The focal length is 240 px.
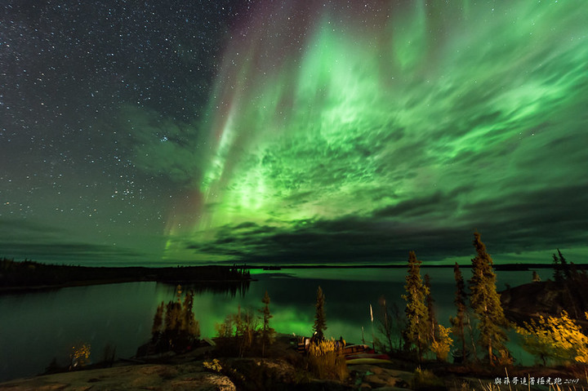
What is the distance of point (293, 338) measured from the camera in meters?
39.1

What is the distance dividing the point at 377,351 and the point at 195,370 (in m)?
36.7

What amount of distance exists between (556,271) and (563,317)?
8673cm

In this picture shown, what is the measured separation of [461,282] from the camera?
45.2 metres

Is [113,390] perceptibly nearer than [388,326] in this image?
Yes

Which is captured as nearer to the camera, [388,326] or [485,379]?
[485,379]

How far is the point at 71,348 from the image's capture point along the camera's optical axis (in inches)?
1941

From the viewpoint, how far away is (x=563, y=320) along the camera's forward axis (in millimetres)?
20406

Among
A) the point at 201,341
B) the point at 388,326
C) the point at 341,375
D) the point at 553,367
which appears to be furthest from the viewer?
the point at 388,326

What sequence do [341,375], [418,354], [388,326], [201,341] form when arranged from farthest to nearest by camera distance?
1. [388,326]
2. [201,341]
3. [418,354]
4. [341,375]

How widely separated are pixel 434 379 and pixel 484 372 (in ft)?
27.5

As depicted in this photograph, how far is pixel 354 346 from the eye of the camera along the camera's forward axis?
32562 millimetres

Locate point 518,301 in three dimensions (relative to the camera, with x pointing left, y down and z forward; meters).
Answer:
(-74.09, 35.09, 78.94)

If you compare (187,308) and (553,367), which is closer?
(553,367)

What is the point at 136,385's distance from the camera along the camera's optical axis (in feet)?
28.1

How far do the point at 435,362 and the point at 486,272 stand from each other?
1371cm

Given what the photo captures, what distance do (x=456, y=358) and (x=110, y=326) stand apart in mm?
88855

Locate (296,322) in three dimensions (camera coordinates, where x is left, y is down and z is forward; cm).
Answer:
(-90, 3978, 7506)

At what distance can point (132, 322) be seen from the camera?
249 feet

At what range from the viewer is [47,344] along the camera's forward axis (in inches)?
2135

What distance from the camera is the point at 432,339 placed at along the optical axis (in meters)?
47.8

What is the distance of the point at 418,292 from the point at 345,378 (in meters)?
30.4

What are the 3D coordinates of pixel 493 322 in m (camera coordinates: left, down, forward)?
(-26.88, 17.15, 32.16)
